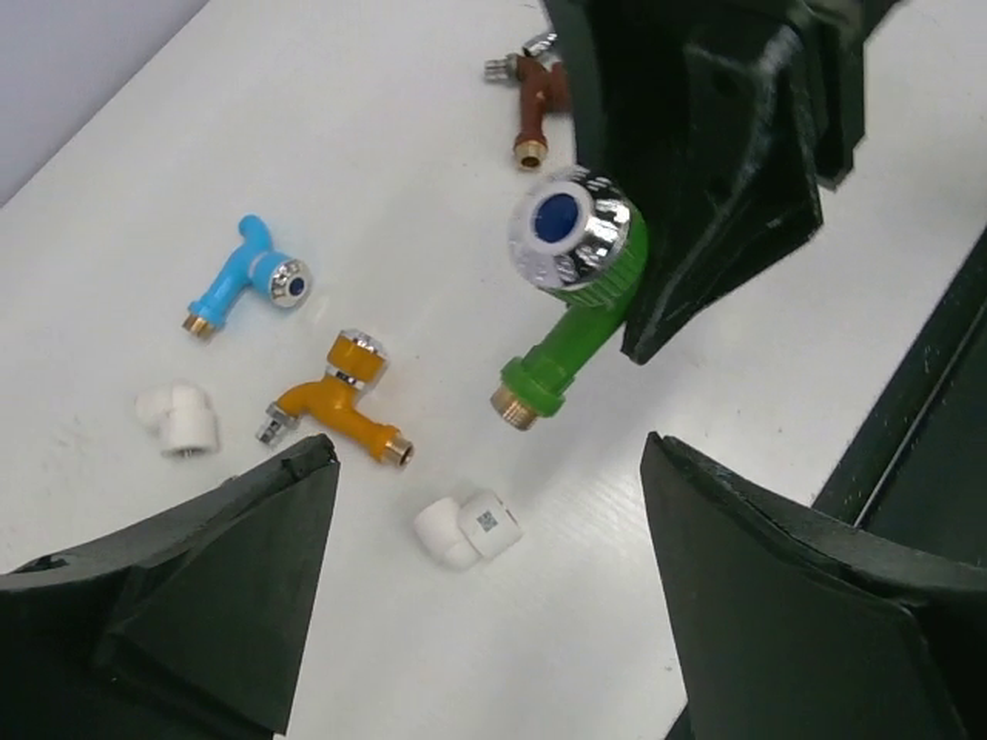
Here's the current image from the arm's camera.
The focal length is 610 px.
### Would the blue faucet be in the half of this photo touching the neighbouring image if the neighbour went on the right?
no

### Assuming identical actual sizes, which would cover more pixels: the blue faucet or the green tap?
the green tap

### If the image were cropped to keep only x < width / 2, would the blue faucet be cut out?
no

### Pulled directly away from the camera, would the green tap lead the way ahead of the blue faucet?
no

